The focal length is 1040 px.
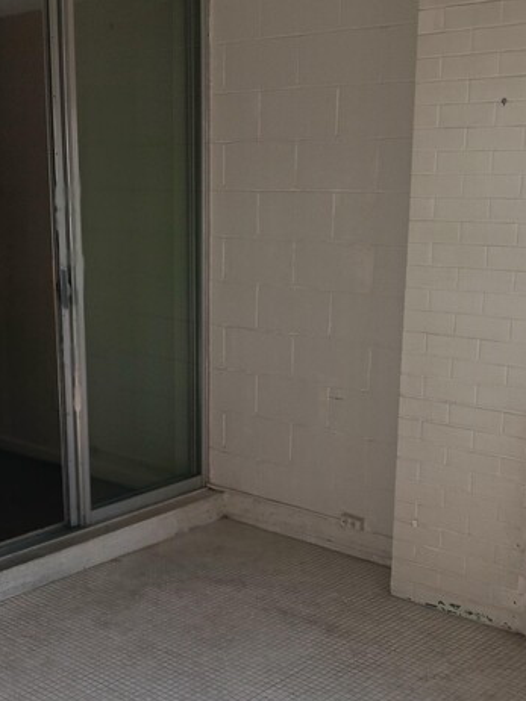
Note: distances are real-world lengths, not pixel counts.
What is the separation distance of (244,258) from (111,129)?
78cm

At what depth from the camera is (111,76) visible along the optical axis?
418 centimetres

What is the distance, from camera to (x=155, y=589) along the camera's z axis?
154 inches

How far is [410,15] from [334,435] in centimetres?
161

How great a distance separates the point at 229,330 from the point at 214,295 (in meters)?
0.17

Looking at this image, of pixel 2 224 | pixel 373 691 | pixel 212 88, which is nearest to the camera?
pixel 373 691

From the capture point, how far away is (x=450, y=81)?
3535mm

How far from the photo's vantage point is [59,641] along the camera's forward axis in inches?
136

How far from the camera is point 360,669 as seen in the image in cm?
331

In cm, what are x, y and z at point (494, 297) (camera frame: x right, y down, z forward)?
(76, -17, 351)

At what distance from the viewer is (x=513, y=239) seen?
3451 mm

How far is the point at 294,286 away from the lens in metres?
4.33

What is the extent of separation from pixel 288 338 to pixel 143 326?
0.63 meters

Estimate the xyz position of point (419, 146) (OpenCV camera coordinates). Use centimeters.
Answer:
(52, -69, 364)

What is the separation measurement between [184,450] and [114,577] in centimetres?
87

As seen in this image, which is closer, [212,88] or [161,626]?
[161,626]

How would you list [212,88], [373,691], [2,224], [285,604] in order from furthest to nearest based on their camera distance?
[2,224] → [212,88] → [285,604] → [373,691]

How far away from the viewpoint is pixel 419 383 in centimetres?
374

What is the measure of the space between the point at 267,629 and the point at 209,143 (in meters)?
2.11

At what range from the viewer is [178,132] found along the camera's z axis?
14.8 ft

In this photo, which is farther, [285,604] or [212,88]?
[212,88]

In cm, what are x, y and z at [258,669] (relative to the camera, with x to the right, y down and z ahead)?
(-1, 104, 330)

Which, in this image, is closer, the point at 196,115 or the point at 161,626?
the point at 161,626
